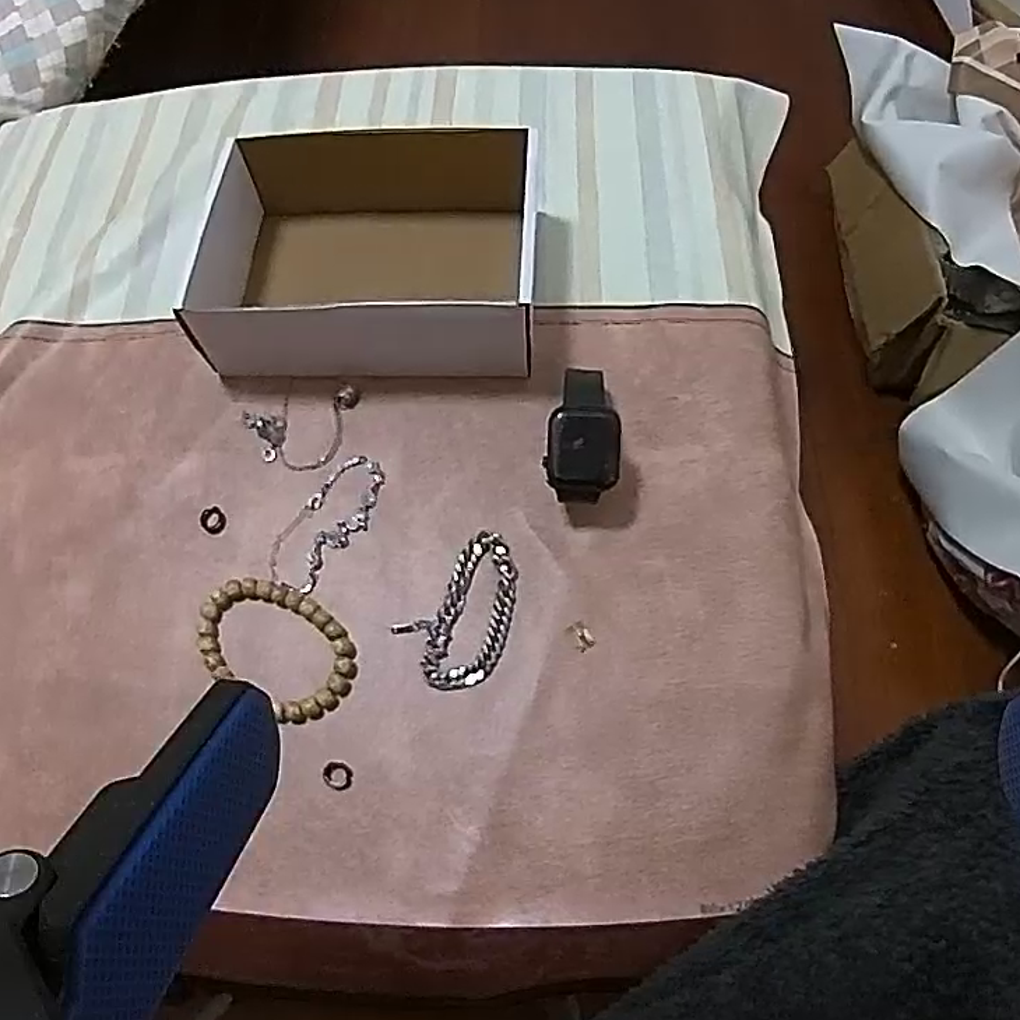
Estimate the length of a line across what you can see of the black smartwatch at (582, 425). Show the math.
Real size ≈ 6.4 cm
Edge pixels: (580, 502), (585, 370)
Apparent size = sqrt((585 - 580)^2 + (502 - 370)^2) = 132 px
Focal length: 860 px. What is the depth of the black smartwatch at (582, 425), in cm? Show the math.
Depth = focal length * real size / apparent size = 860 * 6.4 / 132 = 41.7 cm
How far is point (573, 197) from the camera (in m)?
0.505
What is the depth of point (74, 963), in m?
0.056
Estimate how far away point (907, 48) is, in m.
0.923
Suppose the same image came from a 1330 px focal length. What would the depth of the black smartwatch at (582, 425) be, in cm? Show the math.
Depth = focal length * real size / apparent size = 1330 * 6.4 / 132 = 64.5 cm
